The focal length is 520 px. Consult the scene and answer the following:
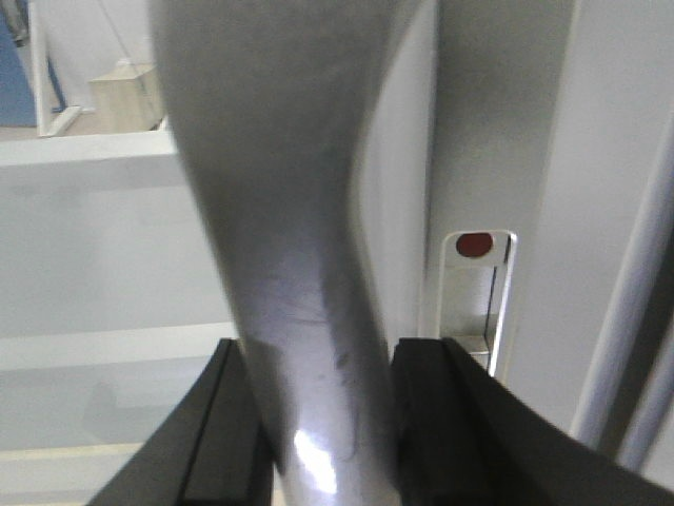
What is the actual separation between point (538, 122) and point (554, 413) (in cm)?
11.7

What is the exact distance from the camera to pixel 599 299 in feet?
0.571

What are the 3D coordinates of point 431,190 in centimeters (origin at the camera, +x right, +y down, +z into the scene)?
(2.9, -1.5, 16.4)

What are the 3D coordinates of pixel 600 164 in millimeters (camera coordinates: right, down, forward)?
(75, -21, 151)

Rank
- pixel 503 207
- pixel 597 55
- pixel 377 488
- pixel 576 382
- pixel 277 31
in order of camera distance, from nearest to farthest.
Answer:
1. pixel 277 31
2. pixel 377 488
3. pixel 597 55
4. pixel 503 207
5. pixel 576 382

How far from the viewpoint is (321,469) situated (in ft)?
0.287

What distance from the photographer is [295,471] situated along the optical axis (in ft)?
0.293

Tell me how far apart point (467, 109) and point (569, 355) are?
99mm

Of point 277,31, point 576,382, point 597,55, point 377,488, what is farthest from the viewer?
point 576,382

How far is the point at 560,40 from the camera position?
135mm

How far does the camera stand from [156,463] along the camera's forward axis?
0.234 feet

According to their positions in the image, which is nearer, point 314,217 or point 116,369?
point 314,217

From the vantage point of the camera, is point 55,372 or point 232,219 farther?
point 55,372

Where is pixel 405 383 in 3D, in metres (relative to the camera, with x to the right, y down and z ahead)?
(0.011, 0.025, 0.089)

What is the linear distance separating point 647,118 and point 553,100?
25 mm

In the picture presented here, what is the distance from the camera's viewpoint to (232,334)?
20.6 centimetres

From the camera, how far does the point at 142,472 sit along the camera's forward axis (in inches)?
2.75

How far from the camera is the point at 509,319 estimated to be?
187mm

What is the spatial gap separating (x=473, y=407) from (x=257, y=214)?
4.6 centimetres

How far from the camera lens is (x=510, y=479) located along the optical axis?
0.215 feet

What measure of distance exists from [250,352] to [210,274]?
5.24 inches

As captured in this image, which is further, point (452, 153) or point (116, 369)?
point (116, 369)

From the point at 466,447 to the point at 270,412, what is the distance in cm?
3.0
